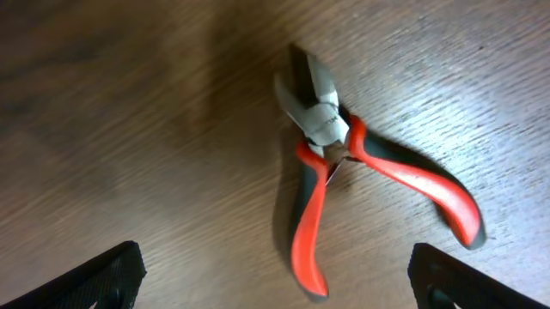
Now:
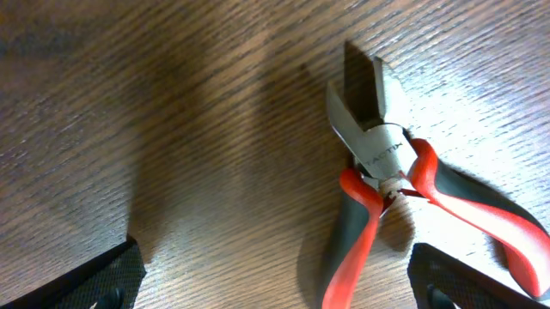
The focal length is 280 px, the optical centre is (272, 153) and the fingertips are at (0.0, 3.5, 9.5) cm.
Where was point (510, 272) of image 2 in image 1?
[450, 229]
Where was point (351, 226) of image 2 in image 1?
[307, 187]
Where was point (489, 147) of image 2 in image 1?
[414, 121]
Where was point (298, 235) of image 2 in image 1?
[270, 199]
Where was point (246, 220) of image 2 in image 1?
[226, 187]
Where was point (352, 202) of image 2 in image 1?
[304, 167]
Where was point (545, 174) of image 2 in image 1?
[464, 143]
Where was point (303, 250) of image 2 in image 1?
[276, 212]
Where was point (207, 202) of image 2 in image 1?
[197, 174]
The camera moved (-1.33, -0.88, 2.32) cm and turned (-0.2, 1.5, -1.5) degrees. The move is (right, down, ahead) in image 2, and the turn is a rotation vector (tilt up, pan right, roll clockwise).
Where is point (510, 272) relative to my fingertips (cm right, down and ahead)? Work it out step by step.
In image 1: (450, 229)
Lens distortion: small
Corrected for the turn = (450, 229) rotated by (0.2, -1.5, 1.5) degrees = (438, 231)
Parallax in x = 438 - 510 = -72 px
Pixels from centre = 438 - 272 = 166 px
Depth = (focal length * move right - pixels from centre * move ahead) / parallax = (280 * (-1.33) - 166 * 2.32) / (-72) = (-372.4 - 385.12) / (-72) = -757.52 / (-72) = 10.5 cm
Right of the camera = (x - centre x) * depth / focal length = (510 - 272) * 10.5 / 280 = 8.9 cm
Down from the camera = (y - centre y) * depth / focal length = (272 - 153) * 10.5 / 280 = 4.5 cm
From the fingertips = (right, down, depth) - fingertips = (8.9, 4.5, 10.5) - (0.0, 3.5, 9.5) = (8.9, 1.0, 1.0) cm
Would closing now pinch that exact spot? no
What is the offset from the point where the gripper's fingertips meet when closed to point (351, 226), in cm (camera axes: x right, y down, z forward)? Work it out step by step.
In image 1: (307, 187)
Lens distortion: small
Corrected for the turn = (307, 187) rotated by (0.2, -1.5, 1.5) degrees = (299, 187)
Parallax in x = 299 - 351 = -52 px
Pixels from centre = 299 - 272 = 27 px
Depth = (focal length * move right - pixels from centre * move ahead) / parallax = (280 * (-1.33) - 27 * 2.32) / (-52) = (-372.4 - 62.64) / (-52) = -435.04 / (-52) = 8.4 cm
Right of the camera = (x - centre x) * depth / focal length = (351 - 272) * 8.4 / 280 = 2.4 cm
Down from the camera = (y - centre y) * depth / focal length = (226 - 153) * 8.4 / 280 = 2.2 cm
From the fingertips = (right, down, depth) - fingertips = (2.4, 2.2, 8.4) - (0.0, 3.5, 9.5) = (2.4, -1.3, -1.1) cm
Would closing now pinch that exact spot? maybe
